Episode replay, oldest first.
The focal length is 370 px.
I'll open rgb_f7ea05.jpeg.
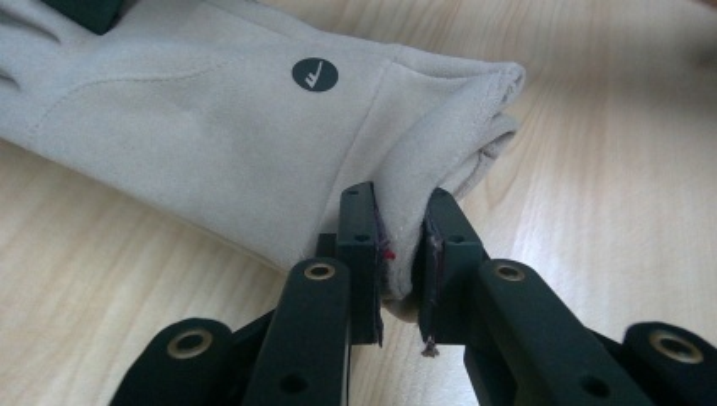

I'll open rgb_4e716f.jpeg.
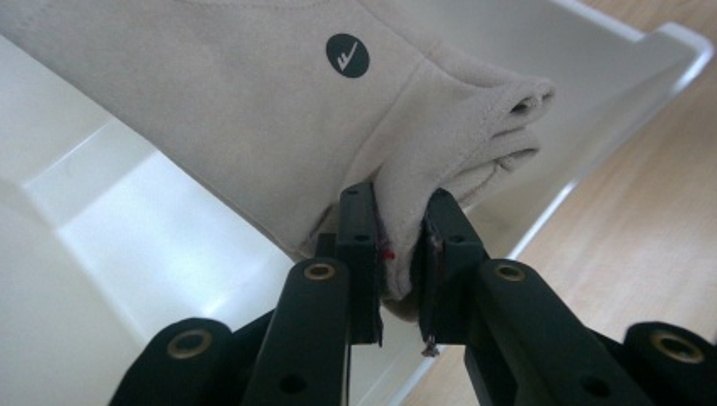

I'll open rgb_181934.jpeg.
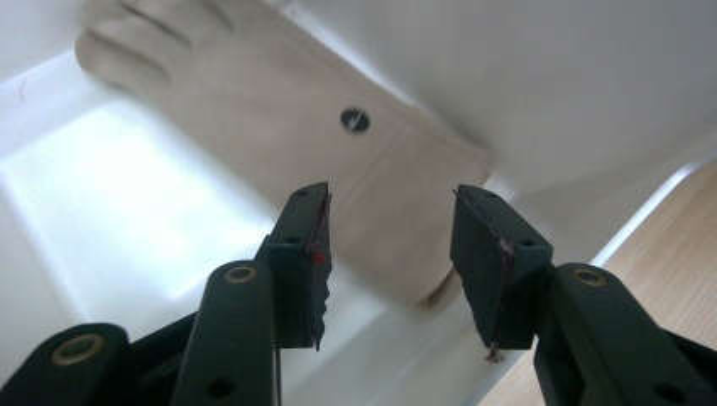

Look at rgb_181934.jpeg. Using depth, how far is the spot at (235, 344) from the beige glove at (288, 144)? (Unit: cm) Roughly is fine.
16cm
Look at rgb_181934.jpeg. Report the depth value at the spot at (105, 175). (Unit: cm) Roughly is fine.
20cm
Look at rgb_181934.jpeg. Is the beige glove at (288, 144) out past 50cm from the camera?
no
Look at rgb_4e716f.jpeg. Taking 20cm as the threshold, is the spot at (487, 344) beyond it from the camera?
no
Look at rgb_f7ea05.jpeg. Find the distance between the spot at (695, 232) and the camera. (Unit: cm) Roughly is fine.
16cm
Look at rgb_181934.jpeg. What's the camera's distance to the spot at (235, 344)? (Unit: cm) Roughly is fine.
5cm
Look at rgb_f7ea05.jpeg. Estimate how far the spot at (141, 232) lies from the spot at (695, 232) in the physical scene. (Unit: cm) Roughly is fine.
24cm
